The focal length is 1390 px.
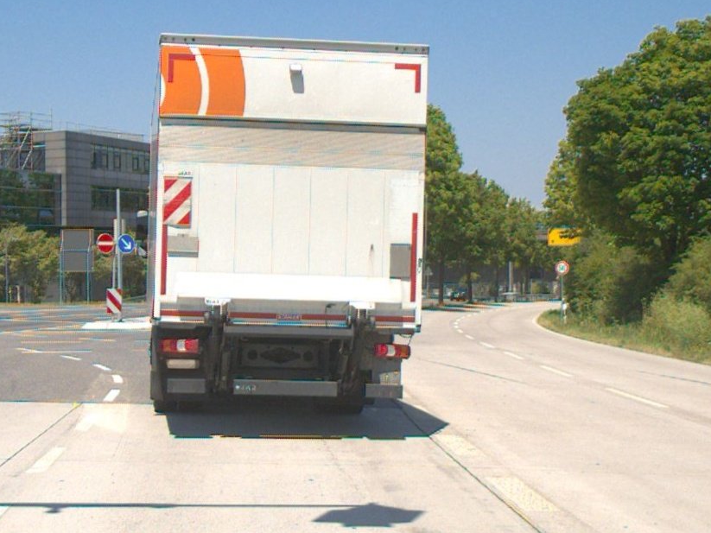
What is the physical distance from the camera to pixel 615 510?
960cm

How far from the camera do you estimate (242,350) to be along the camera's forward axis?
1378 cm

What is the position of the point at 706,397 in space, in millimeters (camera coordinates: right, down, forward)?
(4962, 1775, 20292)

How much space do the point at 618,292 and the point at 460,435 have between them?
51193 mm

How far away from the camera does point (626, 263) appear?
6333cm

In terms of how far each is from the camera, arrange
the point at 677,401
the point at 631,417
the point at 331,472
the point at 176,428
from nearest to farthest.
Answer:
the point at 331,472, the point at 176,428, the point at 631,417, the point at 677,401

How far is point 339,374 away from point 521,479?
9.49ft

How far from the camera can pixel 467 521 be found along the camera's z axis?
901 centimetres

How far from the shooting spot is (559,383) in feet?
72.0

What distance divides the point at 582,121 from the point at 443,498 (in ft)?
151

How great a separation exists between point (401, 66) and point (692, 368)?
53.8 ft

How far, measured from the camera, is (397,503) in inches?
378

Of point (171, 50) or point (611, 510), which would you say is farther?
point (171, 50)

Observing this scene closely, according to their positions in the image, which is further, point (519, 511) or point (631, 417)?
point (631, 417)

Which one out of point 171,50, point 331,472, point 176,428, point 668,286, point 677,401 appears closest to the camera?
point 331,472

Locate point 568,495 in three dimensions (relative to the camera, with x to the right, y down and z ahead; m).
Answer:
(1.53, 1.58, 10.25)

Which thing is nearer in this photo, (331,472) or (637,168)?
(331,472)

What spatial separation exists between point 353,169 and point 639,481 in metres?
3.70

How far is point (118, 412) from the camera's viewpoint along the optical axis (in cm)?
1527

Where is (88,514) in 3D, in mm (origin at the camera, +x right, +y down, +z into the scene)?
(-1702, 1510, 8785)

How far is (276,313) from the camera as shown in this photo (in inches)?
500

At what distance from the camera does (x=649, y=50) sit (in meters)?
56.6

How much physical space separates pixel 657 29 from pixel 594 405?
4106cm
